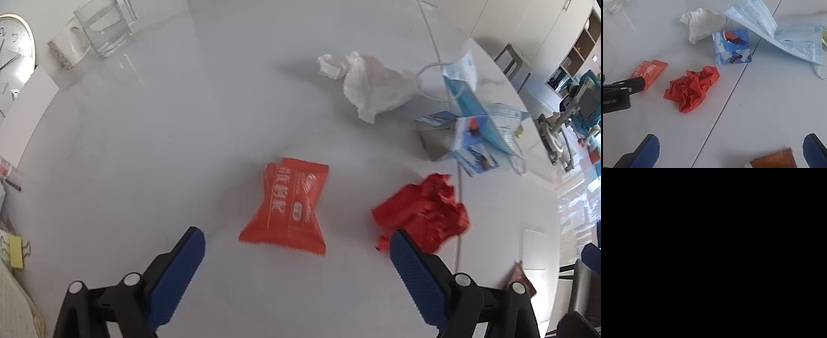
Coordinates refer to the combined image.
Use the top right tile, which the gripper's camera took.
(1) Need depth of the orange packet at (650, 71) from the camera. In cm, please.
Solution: 27.9 cm or so.
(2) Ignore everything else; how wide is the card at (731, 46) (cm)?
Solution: roughly 5.0 cm
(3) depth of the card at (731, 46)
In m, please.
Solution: Looks like 0.240 m.
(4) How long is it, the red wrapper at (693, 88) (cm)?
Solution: 7.1 cm end to end.
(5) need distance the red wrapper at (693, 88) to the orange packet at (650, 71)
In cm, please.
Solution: ~11.3 cm
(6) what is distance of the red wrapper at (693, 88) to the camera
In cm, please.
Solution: Estimated at 21.7 cm.
